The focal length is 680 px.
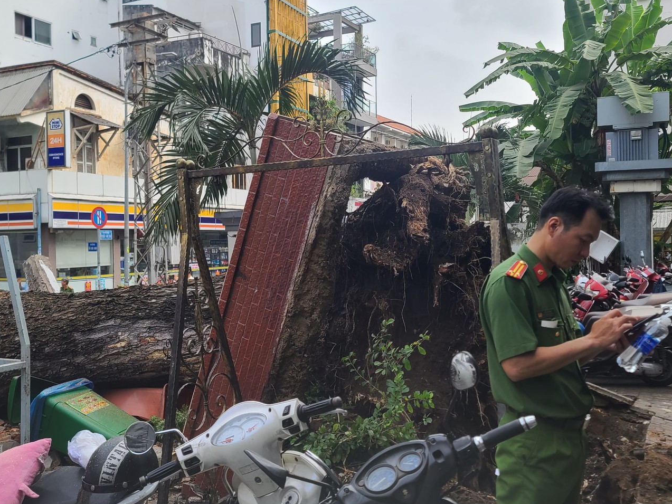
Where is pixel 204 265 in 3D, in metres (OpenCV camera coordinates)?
(-0.78, 0.08, 3.96)

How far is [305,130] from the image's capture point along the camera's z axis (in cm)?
474

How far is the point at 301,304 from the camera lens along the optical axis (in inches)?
189

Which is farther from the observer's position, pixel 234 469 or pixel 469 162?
pixel 469 162

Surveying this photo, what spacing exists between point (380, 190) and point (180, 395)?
2.77 meters

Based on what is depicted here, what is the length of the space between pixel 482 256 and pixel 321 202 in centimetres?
116

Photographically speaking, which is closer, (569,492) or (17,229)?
(569,492)

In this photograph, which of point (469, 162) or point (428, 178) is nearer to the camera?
point (469, 162)

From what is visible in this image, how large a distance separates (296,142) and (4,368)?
2.62 m

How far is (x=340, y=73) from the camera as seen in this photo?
7.82 m

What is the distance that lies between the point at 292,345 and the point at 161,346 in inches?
91.0

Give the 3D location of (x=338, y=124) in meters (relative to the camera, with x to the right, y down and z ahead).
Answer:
(0.02, -1.24, 6.61)

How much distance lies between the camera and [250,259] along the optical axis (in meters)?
4.99

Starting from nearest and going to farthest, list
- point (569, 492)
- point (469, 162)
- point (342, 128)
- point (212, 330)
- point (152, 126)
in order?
1. point (569, 492)
2. point (469, 162)
3. point (212, 330)
4. point (342, 128)
5. point (152, 126)

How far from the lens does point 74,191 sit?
20.7 metres

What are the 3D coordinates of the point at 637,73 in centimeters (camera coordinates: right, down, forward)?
(490, -293, 1147)

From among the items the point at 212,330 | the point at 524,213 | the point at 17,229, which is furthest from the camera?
the point at 17,229

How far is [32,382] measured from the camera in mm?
6445

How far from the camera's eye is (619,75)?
1058 cm

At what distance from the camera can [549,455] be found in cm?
237

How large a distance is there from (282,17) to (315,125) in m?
29.7

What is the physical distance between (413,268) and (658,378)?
4593 mm

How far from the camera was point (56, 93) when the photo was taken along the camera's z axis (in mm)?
21447
